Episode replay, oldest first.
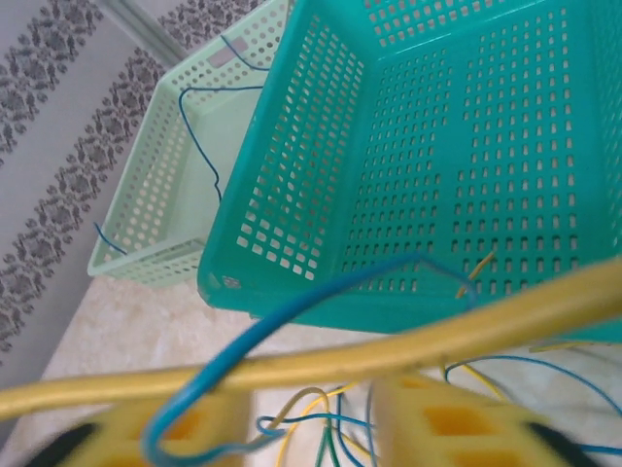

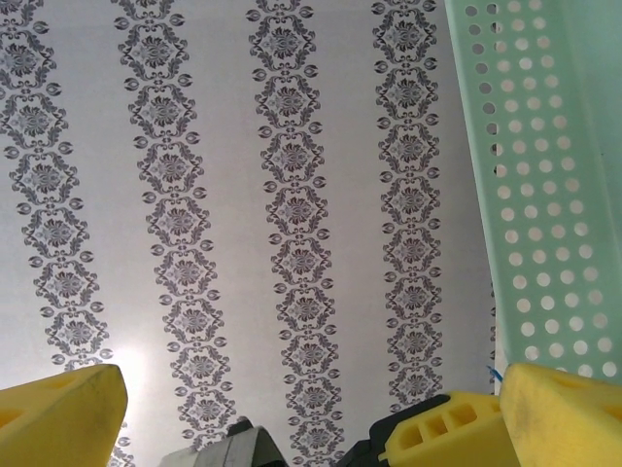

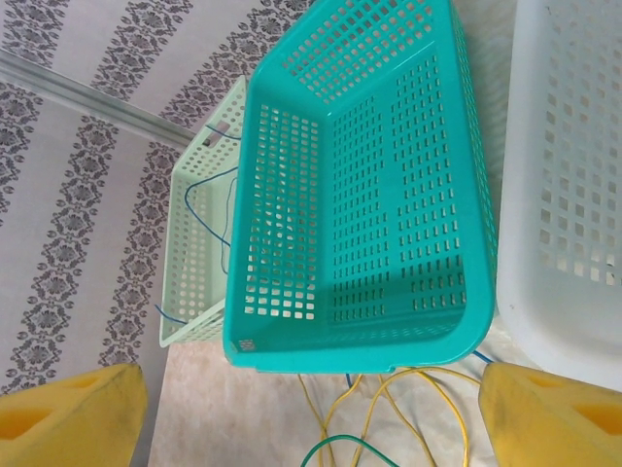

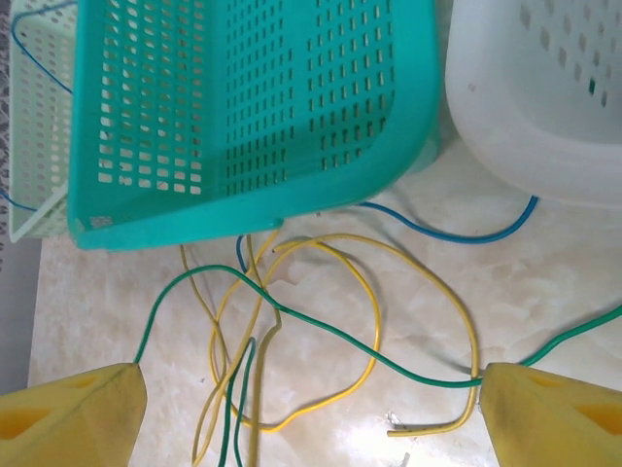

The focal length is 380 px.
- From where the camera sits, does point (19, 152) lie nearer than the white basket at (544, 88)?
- No.
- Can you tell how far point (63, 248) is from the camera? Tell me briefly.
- 54.1 cm or so.
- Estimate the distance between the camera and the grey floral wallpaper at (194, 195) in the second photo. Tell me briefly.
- Estimated at 42.7 cm.
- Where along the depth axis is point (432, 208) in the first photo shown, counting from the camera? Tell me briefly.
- About 30.1 cm.
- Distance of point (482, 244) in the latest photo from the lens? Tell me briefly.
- It's 19.4 cm away.
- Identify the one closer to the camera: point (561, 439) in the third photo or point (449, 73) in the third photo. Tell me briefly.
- Point (561, 439) in the third photo sits closer.
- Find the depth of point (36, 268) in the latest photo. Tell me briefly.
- Roughly 64.7 cm from the viewpoint.
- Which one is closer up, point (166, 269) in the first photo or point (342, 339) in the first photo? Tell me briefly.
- Pretty sure it's point (342, 339) in the first photo.
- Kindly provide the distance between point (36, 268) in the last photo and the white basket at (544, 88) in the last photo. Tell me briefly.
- The distance is about 76.6 cm.
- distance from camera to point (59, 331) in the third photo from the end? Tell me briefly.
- Close to 44.3 cm.
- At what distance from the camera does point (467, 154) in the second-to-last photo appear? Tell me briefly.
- The depth is 20.9 cm.
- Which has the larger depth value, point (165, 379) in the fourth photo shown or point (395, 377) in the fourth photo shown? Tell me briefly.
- point (165, 379) in the fourth photo shown
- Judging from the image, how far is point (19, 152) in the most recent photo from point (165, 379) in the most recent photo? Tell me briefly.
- Close to 33.5 cm.
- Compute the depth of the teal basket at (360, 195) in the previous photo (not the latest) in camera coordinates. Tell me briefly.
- Approximately 41.7 cm.
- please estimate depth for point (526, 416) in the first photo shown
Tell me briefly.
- Approximately 6.5 cm.
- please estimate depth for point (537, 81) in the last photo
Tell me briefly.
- 10.9 cm, roughly.
